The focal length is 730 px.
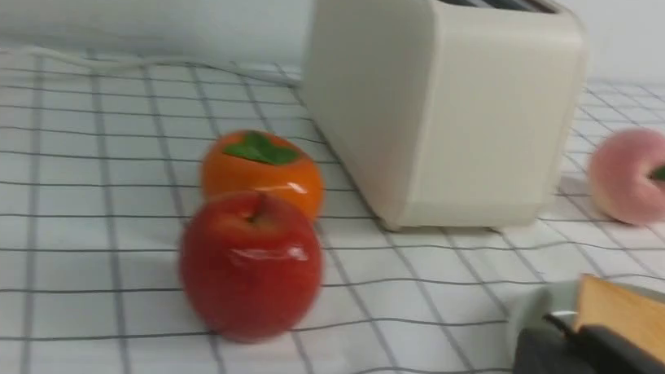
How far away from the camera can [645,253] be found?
1.872ft

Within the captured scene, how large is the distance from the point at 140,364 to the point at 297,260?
9.4 centimetres

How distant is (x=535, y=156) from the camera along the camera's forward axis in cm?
51.2

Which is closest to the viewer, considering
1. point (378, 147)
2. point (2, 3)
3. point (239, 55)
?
point (378, 147)

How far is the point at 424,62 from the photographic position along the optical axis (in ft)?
1.486

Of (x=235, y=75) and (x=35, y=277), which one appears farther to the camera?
(x=235, y=75)

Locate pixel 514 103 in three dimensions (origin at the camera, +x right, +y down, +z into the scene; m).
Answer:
(0.117, -0.054, 0.486)

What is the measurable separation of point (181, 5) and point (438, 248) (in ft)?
1.286

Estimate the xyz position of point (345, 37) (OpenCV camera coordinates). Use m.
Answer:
(0.009, -0.108, 0.533)

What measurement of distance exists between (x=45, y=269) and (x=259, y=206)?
13.2cm

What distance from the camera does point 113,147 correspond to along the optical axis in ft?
1.823

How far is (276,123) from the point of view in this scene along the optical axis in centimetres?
65.0

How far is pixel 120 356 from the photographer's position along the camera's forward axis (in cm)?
36.4

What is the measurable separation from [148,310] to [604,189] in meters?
0.373

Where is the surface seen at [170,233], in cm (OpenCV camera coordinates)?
(-10.4, 3.0, 46.7)

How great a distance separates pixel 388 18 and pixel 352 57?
0.187ft

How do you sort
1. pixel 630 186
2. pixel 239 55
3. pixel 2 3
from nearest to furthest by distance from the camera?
pixel 630 186, pixel 2 3, pixel 239 55

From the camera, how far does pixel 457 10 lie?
17.89 inches

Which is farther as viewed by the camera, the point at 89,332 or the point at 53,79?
the point at 53,79

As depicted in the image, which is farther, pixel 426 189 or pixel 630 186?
pixel 630 186

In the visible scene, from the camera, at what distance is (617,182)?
585 mm

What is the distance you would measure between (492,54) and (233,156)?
0.173m

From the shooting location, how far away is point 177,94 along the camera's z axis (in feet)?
2.188
